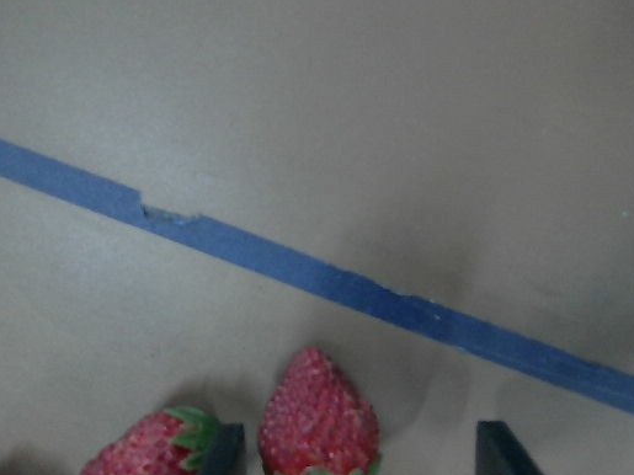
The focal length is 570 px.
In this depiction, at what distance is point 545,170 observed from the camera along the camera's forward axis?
0.441 ft

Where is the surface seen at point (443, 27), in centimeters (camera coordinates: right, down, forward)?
(2.8, -4.7, 12.8)

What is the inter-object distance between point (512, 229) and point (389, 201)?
1.20 inches

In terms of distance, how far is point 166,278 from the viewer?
15.4 cm

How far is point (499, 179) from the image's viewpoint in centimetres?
13.6

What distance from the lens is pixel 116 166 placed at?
14.7cm

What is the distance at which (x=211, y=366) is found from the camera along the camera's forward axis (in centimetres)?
16.0

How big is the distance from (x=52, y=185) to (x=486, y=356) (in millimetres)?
122

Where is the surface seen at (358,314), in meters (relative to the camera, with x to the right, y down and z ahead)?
(0.011, 0.020, 0.150)

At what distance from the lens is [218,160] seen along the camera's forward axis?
0.469ft

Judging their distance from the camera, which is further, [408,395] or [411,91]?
[408,395]

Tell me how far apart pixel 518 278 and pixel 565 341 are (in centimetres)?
2.1

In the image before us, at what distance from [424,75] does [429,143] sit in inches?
0.61

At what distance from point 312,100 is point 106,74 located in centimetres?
5.1

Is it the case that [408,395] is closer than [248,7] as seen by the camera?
No

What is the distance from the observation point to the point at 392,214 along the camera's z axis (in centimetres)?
14.2

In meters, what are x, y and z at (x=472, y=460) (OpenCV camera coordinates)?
(0.043, 0.062, 0.159)

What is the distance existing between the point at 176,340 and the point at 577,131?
11.6 centimetres

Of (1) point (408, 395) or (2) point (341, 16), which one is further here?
(1) point (408, 395)

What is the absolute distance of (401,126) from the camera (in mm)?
135

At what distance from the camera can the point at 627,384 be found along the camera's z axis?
0.15 metres
